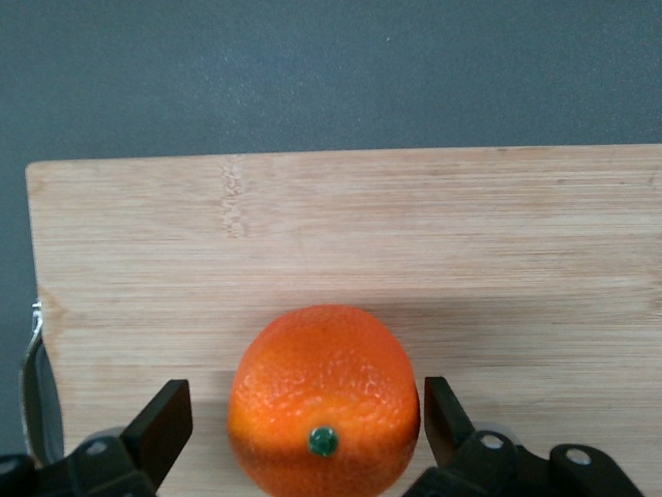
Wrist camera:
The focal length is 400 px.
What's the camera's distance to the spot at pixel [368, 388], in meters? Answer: approximately 0.117 meters
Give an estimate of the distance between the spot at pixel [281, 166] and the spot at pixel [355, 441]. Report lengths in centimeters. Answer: approximately 10.6 centimeters
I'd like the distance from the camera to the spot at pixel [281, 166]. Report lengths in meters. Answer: approximately 0.165 meters
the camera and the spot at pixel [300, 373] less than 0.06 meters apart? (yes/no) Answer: no
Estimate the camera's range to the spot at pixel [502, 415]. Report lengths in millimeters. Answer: approximately 170 millimeters
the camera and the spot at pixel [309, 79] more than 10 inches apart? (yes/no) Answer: no
